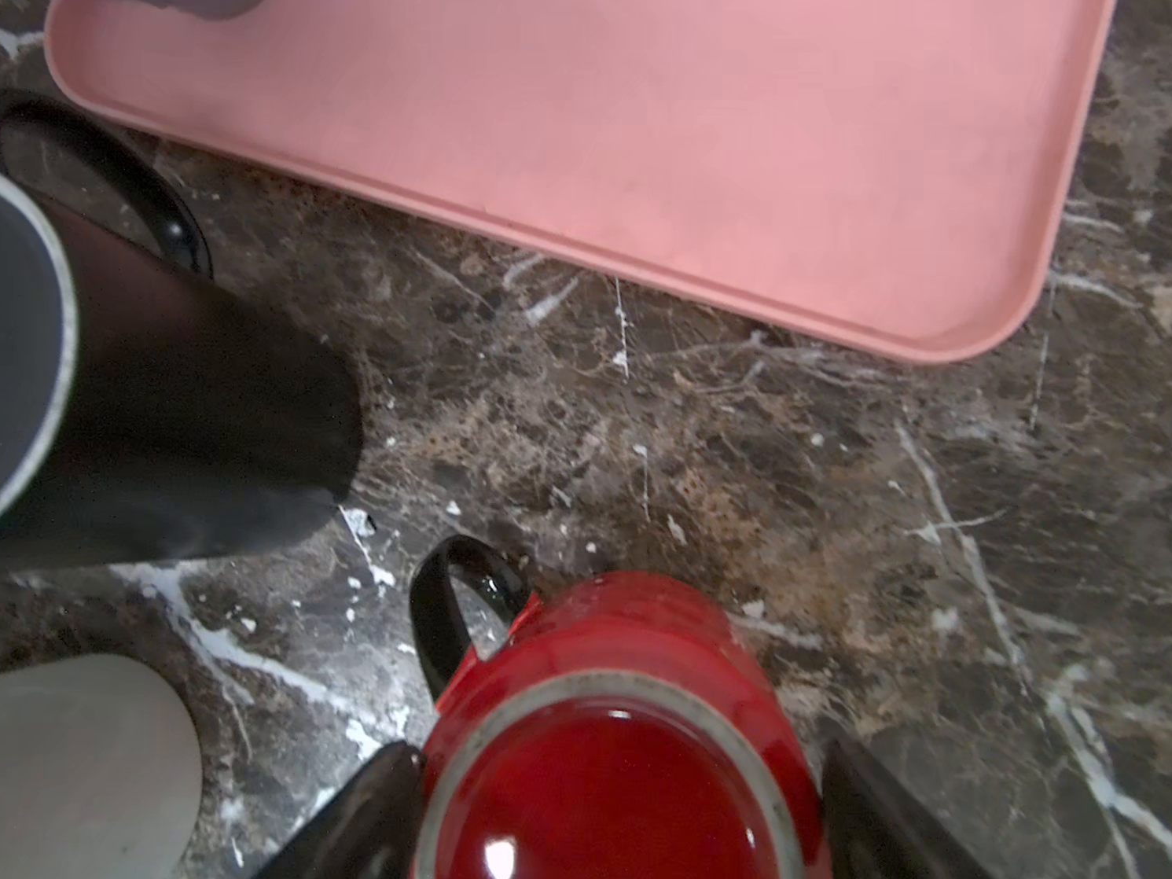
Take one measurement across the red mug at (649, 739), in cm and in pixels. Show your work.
Actual span ~ 6.8 cm
Edge pixels: (429, 739), (796, 739)
Span in pixels = 796 - 429 = 367 px
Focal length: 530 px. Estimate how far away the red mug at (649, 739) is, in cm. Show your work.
Distance = focal length * actual span / span in pixels = 530 * 6.8 / 367 = 9.8 cm
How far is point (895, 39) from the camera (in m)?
0.190
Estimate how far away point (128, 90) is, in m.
0.214
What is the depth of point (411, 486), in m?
0.192
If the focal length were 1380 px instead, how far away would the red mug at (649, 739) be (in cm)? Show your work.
Distance = focal length * actual span / span in pixels = 1380 * 6.8 / 367 = 25.6 cm
